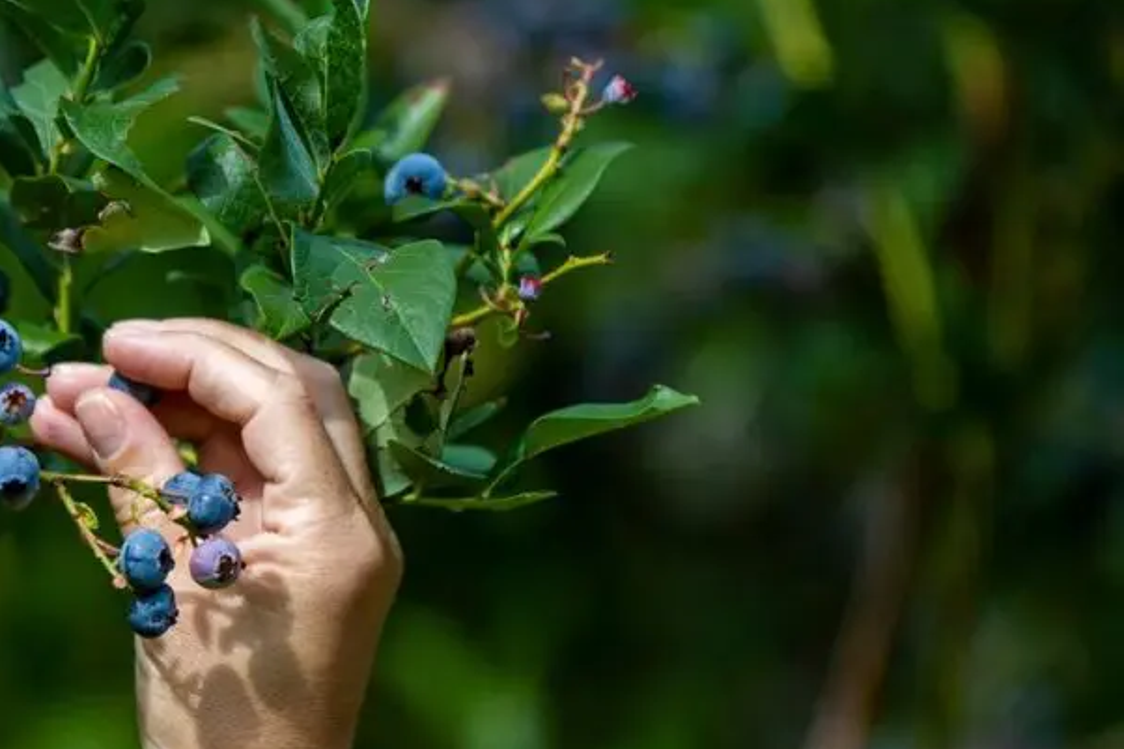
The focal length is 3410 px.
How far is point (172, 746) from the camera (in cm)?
92.9
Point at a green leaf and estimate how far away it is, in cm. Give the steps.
Position in the image: (589, 424)
Edge pixels: (488, 486), (691, 395)
Apparent size = √((691 − 488)² + (486 − 395)²) = 222 px
True size ≈ 5.5 cm
Depth = focal length × true size / apparent size = 3410 × 5.5 / 222 = 84.5 cm
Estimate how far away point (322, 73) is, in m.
0.836
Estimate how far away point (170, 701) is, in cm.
92.5
